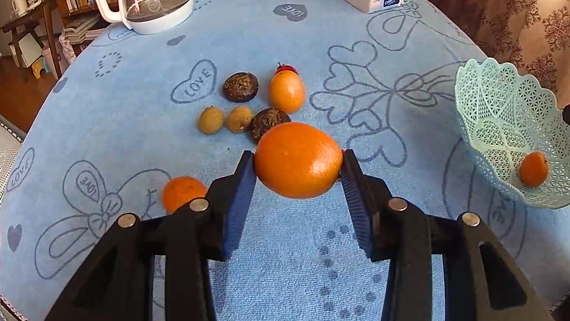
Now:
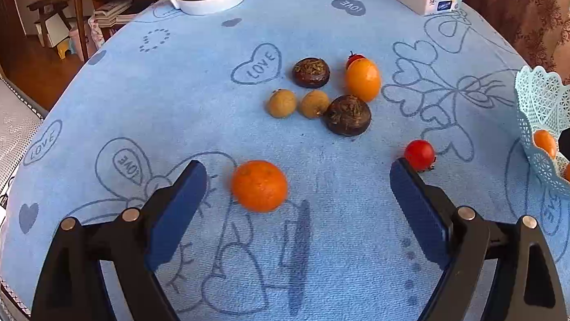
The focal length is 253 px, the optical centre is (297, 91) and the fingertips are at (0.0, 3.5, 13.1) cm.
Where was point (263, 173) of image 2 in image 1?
[185, 188]
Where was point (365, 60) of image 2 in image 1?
[289, 71]
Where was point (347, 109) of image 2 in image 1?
[266, 123]
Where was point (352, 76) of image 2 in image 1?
[274, 89]
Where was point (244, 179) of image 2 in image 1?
[170, 193]
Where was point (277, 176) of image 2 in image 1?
[198, 189]
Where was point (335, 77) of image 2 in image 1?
[265, 89]
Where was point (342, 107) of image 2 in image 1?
[262, 121]
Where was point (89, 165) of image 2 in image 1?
[58, 187]
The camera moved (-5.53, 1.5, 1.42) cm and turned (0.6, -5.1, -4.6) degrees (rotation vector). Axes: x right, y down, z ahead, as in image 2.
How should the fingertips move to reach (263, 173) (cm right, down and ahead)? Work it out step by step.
In image 1: (185, 188)
Lens distortion: too large to triangulate
Depth by eye ≈ 16.4 cm
Right of the camera ≈ -2.3 cm
Down from the camera ≈ 5.6 cm
Offset = (right, down, depth) - fingertips = (-2.3, 5.6, 16.4) - (0.0, 3.5, 13.1) = (-2.3, 2.1, 3.3) cm
Between the fingers? no
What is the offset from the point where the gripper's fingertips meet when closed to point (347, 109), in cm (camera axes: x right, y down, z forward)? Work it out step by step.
In image 1: (266, 123)
Lens distortion: small
With the camera's turn undone = (266, 123) rotated by (-0.6, 5.1, 4.6) degrees = (286, 124)
Parallax in x = 286 - 347 = -61 px
Pixels from centre = 286 - 297 = -11 px
Depth = (focal length * move right - pixels from centre * move ahead) / parallax = (253 * (-5.53) - (-11) * 1.42) / (-61) = (-1399.09 - (-15.62)) / (-61) = -1383.47 / (-61) = 22.7 cm
Right of the camera = (x - centre x) * depth / focal length = (347 - 297) * 22.7 / 253 = 4.5 cm
Down from the camera = (y - centre y) * depth / focal length = (109 - 91) * 22.7 / 253 = 1.6 cm
Offset = (right, down, depth) - fingertips = (4.5, 1.6, 22.7) - (0.0, 3.5, 13.1) = (4.5, -1.9, 9.6) cm
Between the fingers? no
